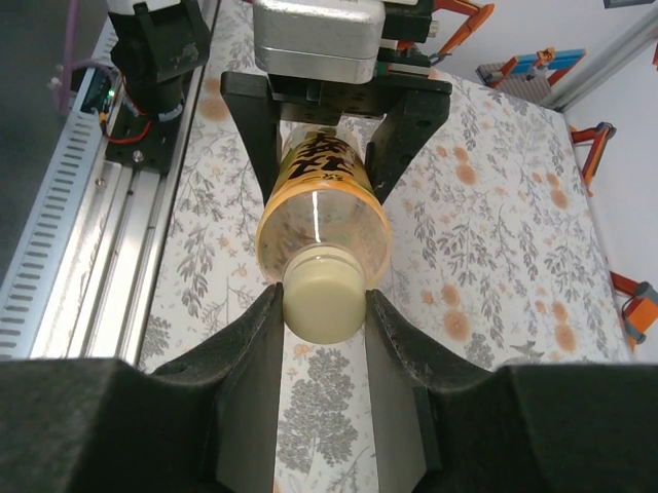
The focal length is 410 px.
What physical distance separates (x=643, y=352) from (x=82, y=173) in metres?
0.855

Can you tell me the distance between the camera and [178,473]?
0.176 ft

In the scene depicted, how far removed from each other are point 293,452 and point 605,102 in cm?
86.7

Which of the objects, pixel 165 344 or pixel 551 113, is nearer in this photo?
pixel 165 344

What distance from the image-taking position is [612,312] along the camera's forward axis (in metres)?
0.661

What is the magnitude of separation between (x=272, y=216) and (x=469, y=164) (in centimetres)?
58.6

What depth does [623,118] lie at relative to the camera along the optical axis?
0.762 metres

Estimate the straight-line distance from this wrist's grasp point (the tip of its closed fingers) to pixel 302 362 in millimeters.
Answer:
323

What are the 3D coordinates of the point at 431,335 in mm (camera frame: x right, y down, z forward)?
(130, 117, 523)

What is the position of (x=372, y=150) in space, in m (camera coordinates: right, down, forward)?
(0.026, -0.060, 0.256)

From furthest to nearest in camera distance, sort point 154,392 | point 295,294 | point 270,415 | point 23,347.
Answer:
point 23,347
point 295,294
point 270,415
point 154,392

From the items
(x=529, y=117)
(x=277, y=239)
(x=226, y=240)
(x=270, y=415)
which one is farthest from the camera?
(x=529, y=117)

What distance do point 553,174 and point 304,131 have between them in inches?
26.07

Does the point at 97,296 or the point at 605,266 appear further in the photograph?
the point at 605,266

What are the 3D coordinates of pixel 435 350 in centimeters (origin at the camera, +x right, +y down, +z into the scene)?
(2.3, 2.3, 8.9)

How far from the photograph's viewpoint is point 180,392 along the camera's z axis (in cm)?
4.6

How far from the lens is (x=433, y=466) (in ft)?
0.201

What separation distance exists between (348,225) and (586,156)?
2.783 ft

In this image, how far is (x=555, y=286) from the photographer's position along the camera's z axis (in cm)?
63.8

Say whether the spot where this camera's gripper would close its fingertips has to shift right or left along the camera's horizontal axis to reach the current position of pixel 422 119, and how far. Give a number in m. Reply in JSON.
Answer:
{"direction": "right", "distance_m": 0.045}

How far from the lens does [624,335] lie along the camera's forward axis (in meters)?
0.659

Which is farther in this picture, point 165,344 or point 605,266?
point 605,266

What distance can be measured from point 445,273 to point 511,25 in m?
0.509

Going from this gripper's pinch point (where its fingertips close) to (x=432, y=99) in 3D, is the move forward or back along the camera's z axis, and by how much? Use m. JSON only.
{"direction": "forward", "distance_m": 0.038}

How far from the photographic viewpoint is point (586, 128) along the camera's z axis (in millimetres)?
833

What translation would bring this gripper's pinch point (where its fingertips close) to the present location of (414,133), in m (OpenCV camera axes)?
(0.043, -0.075, 0.051)

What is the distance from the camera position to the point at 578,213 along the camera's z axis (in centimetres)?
73.2
